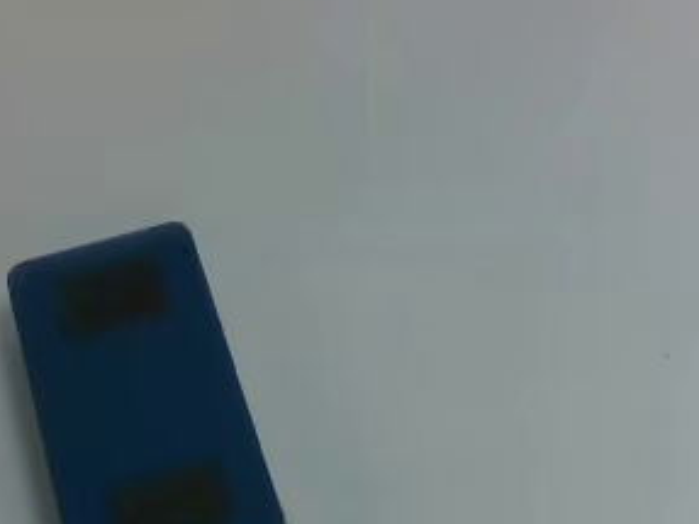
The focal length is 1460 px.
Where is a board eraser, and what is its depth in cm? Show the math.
Pixel: (169, 505)
Endpoints: (47, 454), (244, 398)
Span in the image = √((244 − 47)² + (454 − 398)²) = 205 px
Real span ≈ 5.4 cm
Depth = focal length × real span ÷ span in the image = 1460 × 5.4 ÷ 205 = 38.5 cm
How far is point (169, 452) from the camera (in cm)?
38.8
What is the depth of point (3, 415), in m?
0.432
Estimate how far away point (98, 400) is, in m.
0.398
